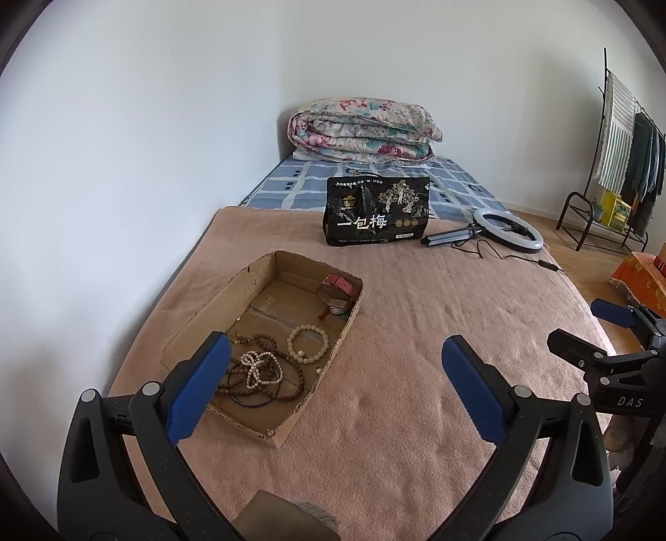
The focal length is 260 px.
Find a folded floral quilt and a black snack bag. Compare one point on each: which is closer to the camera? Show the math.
Folded floral quilt: at (362, 129), depth: about 108.1 cm
Black snack bag: at (377, 210), depth: about 53.5 cm
Compare the depths: 53.5 < 108.1
Answer: black snack bag
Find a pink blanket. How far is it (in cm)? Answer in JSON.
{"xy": [416, 333], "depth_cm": 36.8}
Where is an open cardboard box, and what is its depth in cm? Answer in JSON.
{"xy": [254, 279], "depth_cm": 39.5}
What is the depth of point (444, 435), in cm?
23.5
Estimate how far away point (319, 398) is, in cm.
28.3
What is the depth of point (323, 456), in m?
0.223
